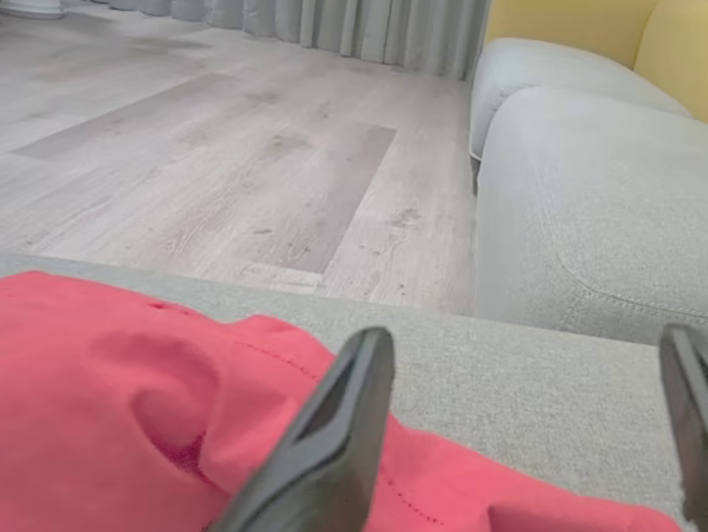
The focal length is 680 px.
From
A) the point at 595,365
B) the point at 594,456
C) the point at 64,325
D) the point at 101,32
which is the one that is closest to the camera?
the point at 64,325

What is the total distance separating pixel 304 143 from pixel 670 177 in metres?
1.36

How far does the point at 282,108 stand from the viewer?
2372 millimetres

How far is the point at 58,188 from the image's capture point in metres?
1.49

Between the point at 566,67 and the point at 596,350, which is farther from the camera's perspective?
the point at 566,67

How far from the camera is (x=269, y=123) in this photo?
215.6cm

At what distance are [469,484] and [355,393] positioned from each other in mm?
143

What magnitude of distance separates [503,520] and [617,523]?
0.100 ft

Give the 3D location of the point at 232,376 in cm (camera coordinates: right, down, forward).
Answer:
(-2.8, 2.7, 17.4)

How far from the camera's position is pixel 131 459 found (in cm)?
16.3

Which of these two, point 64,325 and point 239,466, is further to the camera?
point 64,325

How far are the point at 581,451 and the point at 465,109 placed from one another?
2.70 m

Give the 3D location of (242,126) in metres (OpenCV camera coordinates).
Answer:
(-0.310, -0.402, 2.105)

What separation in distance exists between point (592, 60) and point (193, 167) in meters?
1.35

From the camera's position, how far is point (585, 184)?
0.78 metres

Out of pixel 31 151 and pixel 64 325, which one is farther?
pixel 31 151

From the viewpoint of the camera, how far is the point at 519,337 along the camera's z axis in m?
0.38

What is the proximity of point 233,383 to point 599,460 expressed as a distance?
16.9 cm

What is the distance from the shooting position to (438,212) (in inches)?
65.23

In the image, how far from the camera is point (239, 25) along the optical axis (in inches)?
144.67

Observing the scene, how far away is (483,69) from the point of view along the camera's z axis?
214.8cm

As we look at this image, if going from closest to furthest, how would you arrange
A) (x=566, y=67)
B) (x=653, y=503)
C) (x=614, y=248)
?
1. (x=653, y=503)
2. (x=614, y=248)
3. (x=566, y=67)

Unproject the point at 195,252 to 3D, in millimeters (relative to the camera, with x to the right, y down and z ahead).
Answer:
(-271, -22, 1294)
